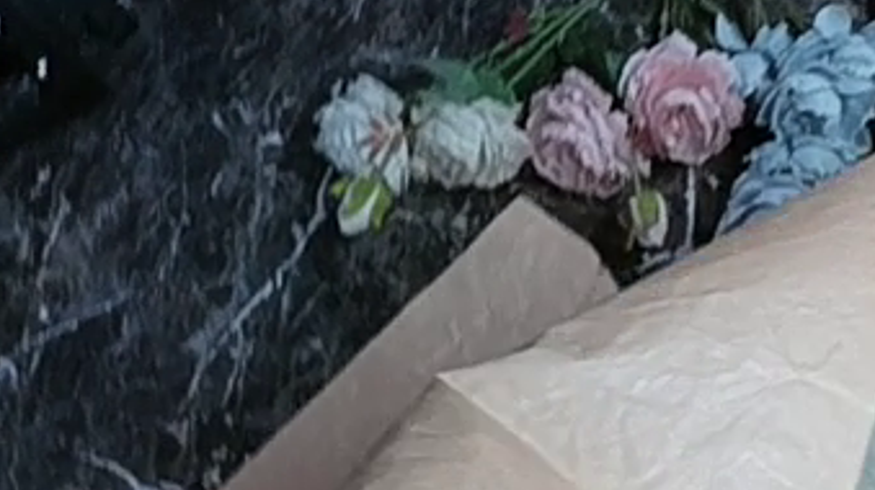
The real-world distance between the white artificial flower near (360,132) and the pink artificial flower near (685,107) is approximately 18.4 cm.
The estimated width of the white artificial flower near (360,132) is 5.0 cm.
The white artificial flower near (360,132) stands 6.2 cm high.
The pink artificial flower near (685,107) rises 6.1 cm from the tabletop.
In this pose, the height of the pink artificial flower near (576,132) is 5.7 cm.
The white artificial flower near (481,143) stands 5.5 cm high.
